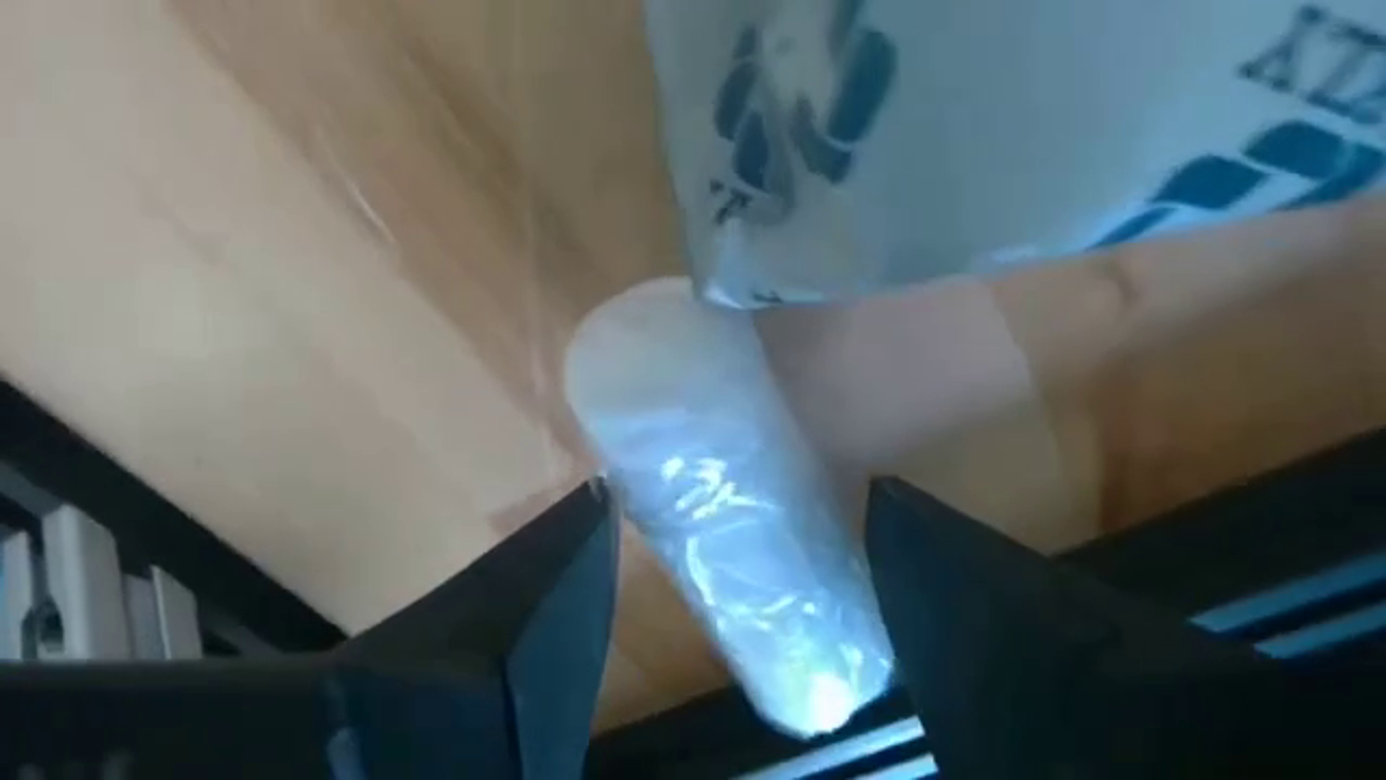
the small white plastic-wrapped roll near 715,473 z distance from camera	0.10 meters
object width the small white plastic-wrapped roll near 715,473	0.03 meters
